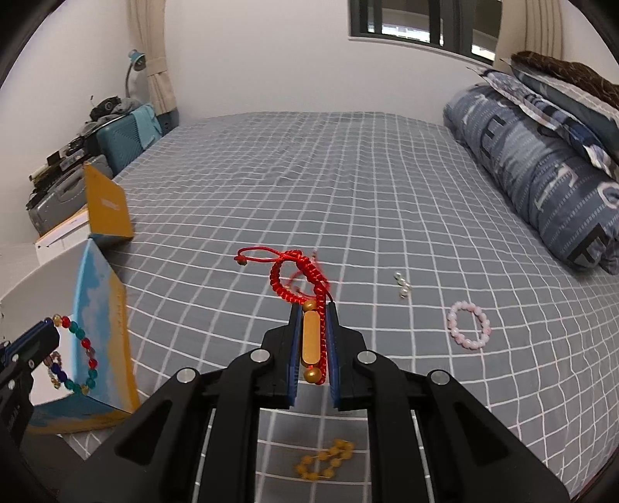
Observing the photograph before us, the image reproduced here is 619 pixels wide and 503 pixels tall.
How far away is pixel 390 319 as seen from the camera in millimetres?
281

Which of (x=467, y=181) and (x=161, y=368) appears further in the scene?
(x=467, y=181)

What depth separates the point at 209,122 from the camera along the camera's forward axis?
98.2 cm

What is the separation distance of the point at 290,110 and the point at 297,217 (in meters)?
0.811

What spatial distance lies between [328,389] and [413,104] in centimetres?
113.1

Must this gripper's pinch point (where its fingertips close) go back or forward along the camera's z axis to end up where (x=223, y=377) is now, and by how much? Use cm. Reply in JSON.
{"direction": "back", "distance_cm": 6.5}

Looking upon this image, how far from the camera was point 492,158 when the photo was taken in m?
0.552

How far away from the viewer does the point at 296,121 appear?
2.988 ft

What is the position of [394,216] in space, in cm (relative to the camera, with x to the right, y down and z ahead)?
(15.9, -7.3, 46.5)

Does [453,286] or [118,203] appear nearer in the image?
[453,286]

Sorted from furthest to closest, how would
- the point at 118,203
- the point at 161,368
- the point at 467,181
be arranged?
1. the point at 467,181
2. the point at 118,203
3. the point at 161,368

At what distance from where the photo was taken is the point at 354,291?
317 millimetres

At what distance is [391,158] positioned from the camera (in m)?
0.692

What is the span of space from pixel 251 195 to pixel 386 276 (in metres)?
0.360

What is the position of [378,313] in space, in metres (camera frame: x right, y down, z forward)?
(0.079, 0.078, 0.288)

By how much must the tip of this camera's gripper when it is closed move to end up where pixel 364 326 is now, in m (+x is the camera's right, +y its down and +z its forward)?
(0.058, 0.054, 0.145)

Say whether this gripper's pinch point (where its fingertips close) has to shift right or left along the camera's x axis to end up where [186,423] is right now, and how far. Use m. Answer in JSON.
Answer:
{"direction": "left", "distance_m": 0.037}

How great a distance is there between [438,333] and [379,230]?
0.737ft

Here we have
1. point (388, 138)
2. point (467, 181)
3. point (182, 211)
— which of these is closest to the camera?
point (182, 211)

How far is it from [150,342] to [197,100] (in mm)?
1259

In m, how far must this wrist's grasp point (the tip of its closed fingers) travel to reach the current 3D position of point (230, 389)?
0.076

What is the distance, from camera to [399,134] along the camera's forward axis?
0.796m

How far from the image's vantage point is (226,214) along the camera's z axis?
1.554 ft

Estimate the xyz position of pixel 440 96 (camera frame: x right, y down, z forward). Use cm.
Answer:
(56.6, -70.8, 80.7)

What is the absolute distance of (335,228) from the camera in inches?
16.98

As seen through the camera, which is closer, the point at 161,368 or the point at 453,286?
the point at 161,368

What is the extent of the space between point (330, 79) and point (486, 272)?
39.21 inches
